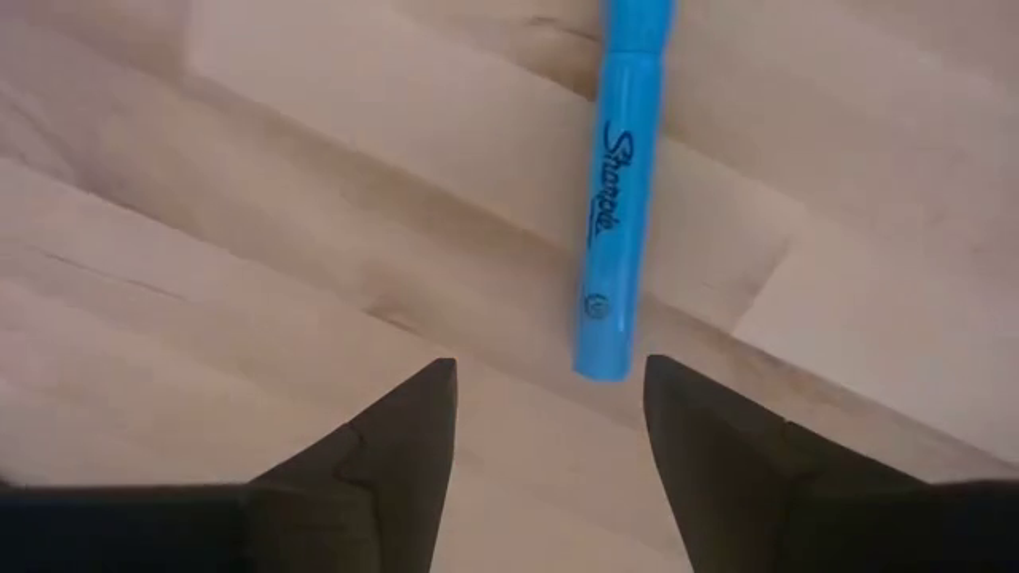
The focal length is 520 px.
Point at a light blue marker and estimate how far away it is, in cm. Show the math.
Position in the image: (621, 185)
Edges: (591, 187), (650, 191)
Apparent size = √((650 - 591)² + (191 - 187)²) = 59 px
True size ≈ 1.6 cm
Distance from the camera = focal length × true size / apparent size = 520 × 1.6 / 59 = 14.1 cm
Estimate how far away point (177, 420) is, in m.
0.20
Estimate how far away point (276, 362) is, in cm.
19.0
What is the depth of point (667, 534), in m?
0.20
